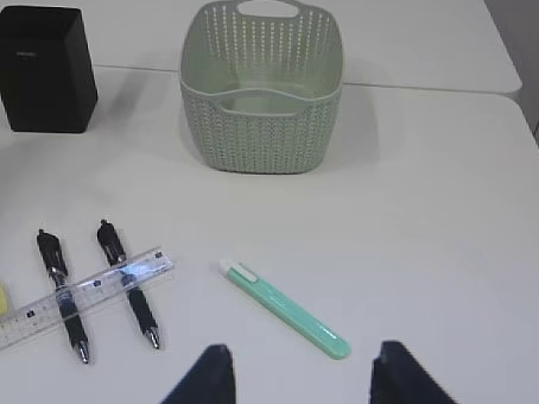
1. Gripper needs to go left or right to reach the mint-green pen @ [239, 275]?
Left
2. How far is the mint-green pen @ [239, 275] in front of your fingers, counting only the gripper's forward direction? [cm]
Approx. 31.2 cm
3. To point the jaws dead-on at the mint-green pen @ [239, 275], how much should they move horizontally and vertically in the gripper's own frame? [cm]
Left 4.3 cm; down 14.6 cm
